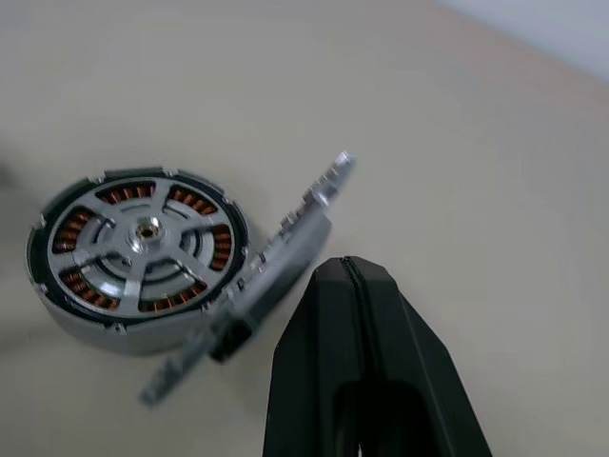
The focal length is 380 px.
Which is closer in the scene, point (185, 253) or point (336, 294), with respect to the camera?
point (336, 294)

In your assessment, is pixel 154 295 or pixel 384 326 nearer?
pixel 384 326

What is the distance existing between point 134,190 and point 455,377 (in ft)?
0.57

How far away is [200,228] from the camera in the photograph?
187 mm

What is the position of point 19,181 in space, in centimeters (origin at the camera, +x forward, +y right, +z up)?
(20.8, -15.8, 2.6)

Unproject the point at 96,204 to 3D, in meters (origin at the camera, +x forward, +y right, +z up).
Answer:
(0.176, -0.096, 0.011)

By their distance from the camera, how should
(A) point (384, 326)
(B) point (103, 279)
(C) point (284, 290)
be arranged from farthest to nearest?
(B) point (103, 279)
(C) point (284, 290)
(A) point (384, 326)

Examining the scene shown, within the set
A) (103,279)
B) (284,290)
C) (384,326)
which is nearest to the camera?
(384,326)

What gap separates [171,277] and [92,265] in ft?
0.11

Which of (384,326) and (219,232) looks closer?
(384,326)

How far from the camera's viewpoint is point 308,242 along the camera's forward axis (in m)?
0.10

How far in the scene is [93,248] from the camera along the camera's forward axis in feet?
0.54

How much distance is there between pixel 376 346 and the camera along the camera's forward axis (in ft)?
0.20

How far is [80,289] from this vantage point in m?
0.15

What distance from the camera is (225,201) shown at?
0.663 ft

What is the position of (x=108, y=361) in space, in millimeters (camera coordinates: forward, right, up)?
(157, -81, -57)

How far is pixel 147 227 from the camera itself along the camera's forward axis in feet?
0.58

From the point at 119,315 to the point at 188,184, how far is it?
81mm

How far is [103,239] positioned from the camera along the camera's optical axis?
0.17m

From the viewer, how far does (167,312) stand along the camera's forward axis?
0.503 feet

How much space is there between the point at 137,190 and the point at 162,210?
0.02m
